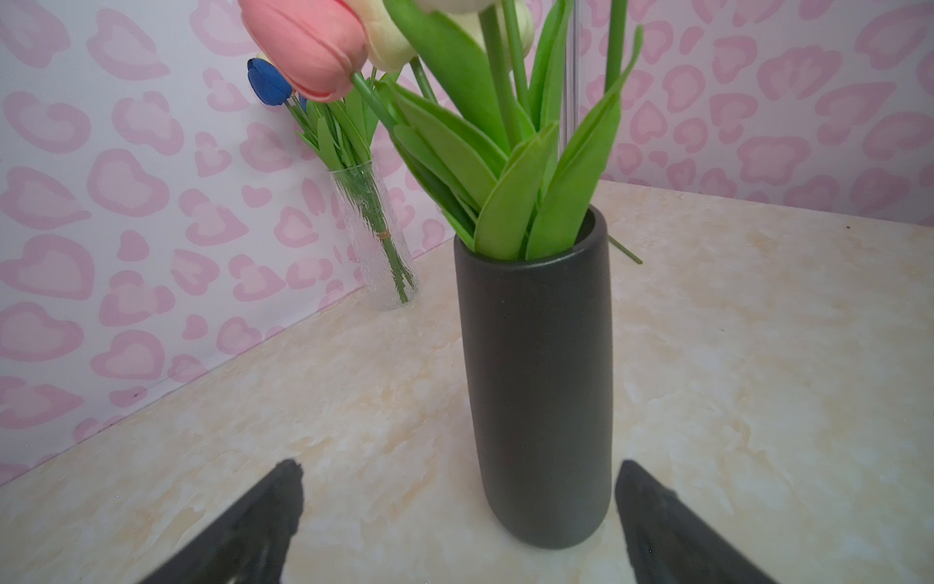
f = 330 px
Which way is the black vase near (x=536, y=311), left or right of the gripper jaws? Right
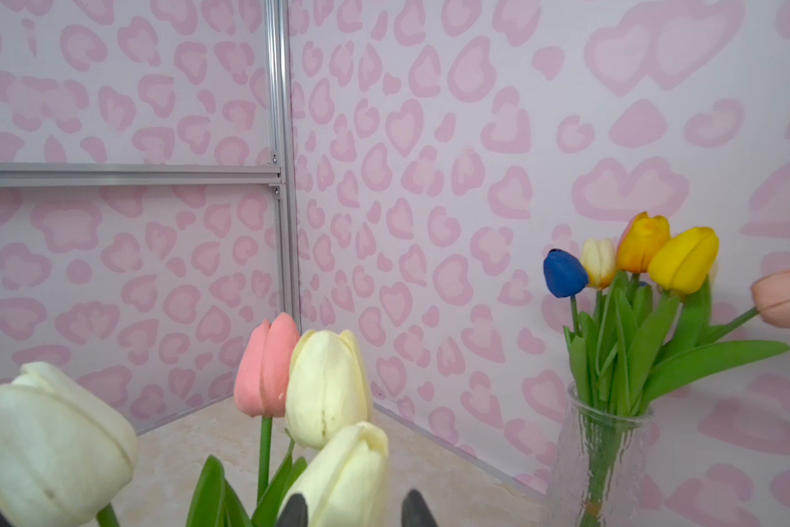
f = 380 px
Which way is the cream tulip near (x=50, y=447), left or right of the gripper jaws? Left
